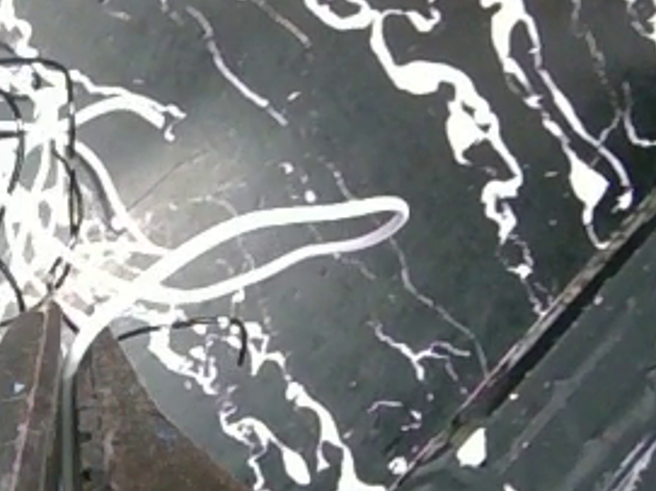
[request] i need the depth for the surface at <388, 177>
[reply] Around 401mm.
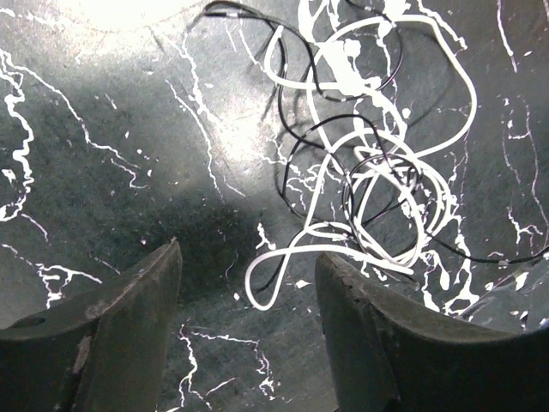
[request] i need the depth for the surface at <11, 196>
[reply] Around 128mm.
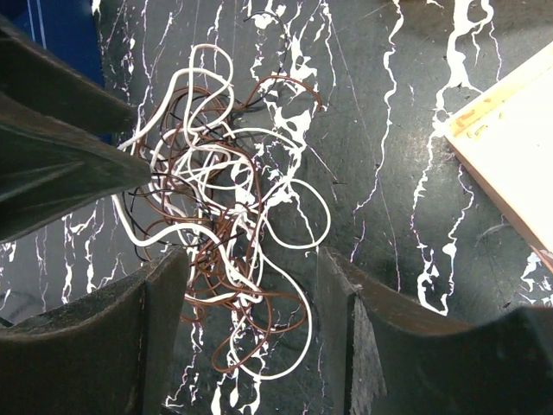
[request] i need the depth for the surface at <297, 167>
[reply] Around 257mm.
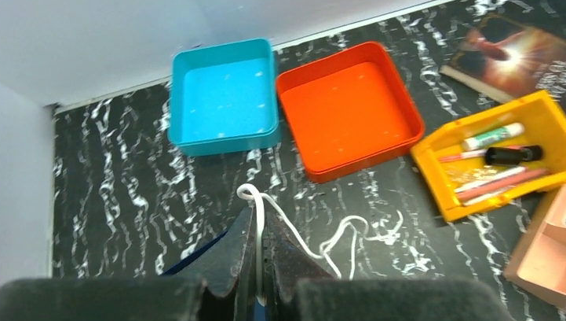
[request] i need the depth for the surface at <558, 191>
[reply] Around 466mm.
